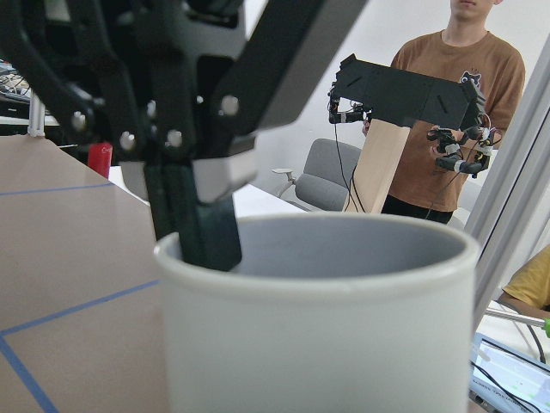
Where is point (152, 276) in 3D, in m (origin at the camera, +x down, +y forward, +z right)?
(0.118, 0.656, -0.204)

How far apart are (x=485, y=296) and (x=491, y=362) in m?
0.41

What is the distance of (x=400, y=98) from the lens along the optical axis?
3.756ft

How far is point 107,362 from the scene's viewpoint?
0.47 m

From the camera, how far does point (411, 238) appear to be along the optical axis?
135mm

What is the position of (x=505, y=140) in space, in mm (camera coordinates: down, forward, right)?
(-74, 458, 265)

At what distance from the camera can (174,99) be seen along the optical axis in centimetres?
10.6

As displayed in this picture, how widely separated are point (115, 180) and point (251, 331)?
131.1 centimetres

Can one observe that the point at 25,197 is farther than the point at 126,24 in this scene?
Yes

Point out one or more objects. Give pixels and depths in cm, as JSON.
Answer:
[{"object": "cup", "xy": [318, 327], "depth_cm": 8.1}, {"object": "person", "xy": [438, 53], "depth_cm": 155.9}]

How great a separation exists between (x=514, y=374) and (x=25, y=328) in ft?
2.78

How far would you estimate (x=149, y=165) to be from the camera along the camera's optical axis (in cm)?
11.9

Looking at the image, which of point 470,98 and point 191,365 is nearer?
point 191,365

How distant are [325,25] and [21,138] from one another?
129.6cm

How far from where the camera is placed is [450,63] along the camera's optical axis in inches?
60.14

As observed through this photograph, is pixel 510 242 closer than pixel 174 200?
No

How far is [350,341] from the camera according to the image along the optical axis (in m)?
0.08

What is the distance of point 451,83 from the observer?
3.486 ft
